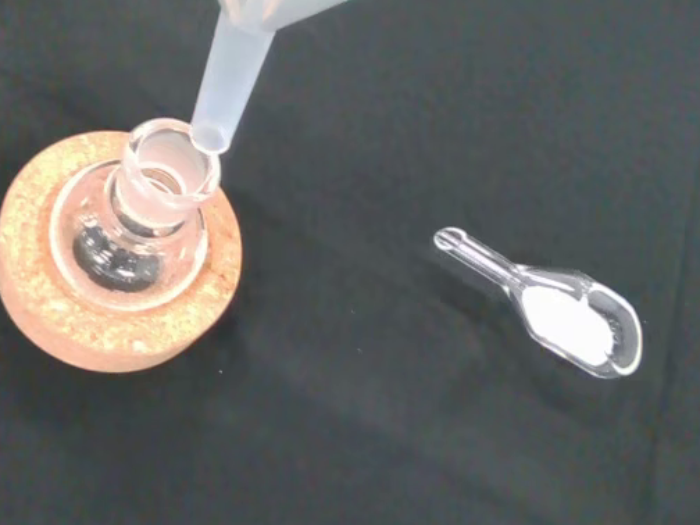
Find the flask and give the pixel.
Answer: 149,211
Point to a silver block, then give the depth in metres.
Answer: I can't answer that: there isn't a silver block in the photo.
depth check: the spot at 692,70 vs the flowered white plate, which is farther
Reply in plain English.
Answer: I can't tell, because I don't see any flowered white plate.
